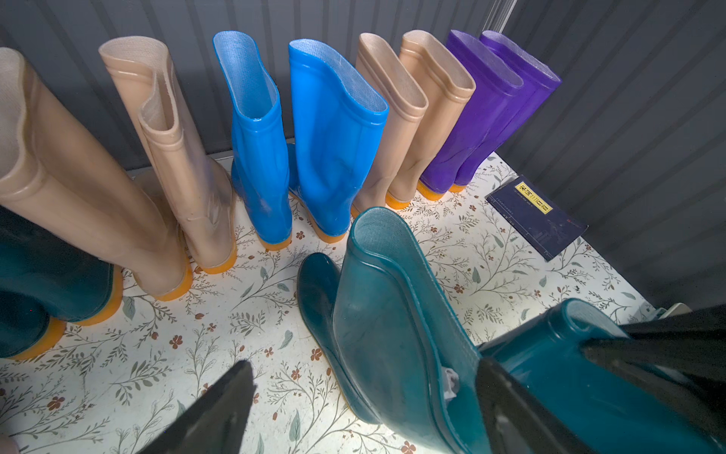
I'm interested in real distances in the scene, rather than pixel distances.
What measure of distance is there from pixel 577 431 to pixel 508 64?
1.560ft

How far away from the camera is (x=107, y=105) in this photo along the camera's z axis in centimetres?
43.1

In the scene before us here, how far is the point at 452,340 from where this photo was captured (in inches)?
6.31

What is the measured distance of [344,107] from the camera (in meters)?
0.286

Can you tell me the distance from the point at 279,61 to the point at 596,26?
2.144 feet

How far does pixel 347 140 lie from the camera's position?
30.8 centimetres

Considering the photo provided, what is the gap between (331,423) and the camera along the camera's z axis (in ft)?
1.102

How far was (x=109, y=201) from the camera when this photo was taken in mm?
266

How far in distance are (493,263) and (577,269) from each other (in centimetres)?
19.9

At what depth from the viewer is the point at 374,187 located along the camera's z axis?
42.9cm

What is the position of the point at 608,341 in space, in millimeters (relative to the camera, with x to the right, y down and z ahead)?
(158, 69, 162)

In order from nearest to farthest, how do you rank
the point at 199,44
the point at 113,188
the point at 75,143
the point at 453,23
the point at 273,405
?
the point at 75,143 → the point at 113,188 → the point at 273,405 → the point at 199,44 → the point at 453,23

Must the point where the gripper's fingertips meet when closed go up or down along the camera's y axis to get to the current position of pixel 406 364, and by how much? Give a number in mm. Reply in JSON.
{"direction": "down", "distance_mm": 38}

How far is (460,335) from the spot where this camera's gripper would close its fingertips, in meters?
0.088

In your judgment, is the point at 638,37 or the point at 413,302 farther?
the point at 638,37

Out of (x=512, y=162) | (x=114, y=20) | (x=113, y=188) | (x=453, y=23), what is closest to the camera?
(x=113, y=188)

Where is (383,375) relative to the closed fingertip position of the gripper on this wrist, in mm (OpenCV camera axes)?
(16, 60, 106)

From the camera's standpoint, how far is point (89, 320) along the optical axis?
33.9 cm

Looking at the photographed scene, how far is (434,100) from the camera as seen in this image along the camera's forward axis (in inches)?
14.61

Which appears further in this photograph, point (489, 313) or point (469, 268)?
point (469, 268)

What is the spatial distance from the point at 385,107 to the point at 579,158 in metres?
0.606

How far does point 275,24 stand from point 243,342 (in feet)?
1.677

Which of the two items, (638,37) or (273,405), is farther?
(638,37)

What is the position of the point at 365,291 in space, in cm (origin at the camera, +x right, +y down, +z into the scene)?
(0.2, 4.8, 19.9)

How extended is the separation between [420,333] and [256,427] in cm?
29.2

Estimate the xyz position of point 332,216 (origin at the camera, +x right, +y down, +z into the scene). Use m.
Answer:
(-0.051, -0.015, 0.428)

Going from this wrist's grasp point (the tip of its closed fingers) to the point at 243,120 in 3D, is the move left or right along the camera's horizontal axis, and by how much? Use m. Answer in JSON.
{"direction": "left", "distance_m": 0.110}
